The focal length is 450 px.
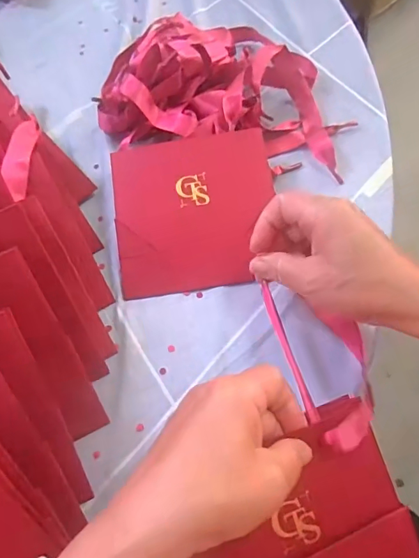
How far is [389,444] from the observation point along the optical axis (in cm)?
118.2

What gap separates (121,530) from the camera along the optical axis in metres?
0.20

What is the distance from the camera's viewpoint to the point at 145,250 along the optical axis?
14.78 inches

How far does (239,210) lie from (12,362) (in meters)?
0.21

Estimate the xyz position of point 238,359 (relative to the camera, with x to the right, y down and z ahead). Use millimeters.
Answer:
(22, 61, 337)

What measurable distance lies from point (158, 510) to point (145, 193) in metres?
0.26

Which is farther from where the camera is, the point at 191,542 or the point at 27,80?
the point at 27,80

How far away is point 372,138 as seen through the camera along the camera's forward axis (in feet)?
1.43

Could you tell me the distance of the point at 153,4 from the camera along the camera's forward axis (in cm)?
57.1

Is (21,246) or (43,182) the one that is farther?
(43,182)

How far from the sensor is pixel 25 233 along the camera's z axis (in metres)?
0.32

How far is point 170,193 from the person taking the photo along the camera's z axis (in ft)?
1.28

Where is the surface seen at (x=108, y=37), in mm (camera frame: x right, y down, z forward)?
(-125, -298, 548)

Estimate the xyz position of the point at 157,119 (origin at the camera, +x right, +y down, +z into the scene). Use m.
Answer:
(-0.049, -0.152, 0.422)

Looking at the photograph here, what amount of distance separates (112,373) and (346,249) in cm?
19.1

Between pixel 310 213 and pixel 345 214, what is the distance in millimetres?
22

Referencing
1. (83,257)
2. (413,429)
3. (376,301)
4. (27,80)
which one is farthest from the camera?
(413,429)

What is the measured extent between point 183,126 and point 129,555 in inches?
13.75

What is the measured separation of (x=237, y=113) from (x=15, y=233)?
22.9 cm

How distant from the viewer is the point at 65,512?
275 mm

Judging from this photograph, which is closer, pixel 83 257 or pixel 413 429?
pixel 83 257

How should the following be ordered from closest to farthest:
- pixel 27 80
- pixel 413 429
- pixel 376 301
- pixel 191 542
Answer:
pixel 191 542 < pixel 376 301 < pixel 27 80 < pixel 413 429

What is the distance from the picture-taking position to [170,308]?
14.18 inches
